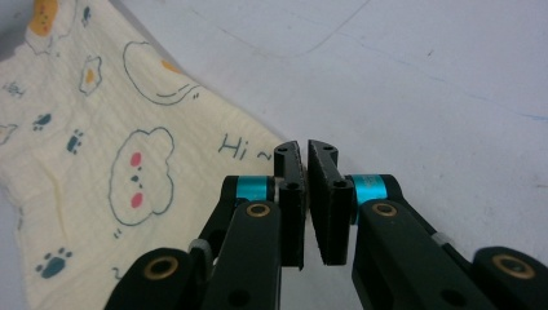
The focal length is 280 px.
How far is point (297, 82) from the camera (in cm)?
16.2
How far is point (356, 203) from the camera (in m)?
0.080
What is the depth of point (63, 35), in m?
0.248
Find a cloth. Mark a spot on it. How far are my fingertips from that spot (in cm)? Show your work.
Where the fingertips would meet: at (295, 171), depth ≈ 11.2 cm
Cloth: at (124, 144), depth ≈ 17.5 cm
Forward = object depth - fingertip depth = 17.5 - 11.2 = 6.3 cm
Right of the fingertips ≈ -10.2 cm
Down from the fingertips ≈ -1.3 cm
Straight-line distance = √(forward² + right² + down²) = √(6.3² + (-10.2)² + (-1.3)²) = 12.1 cm
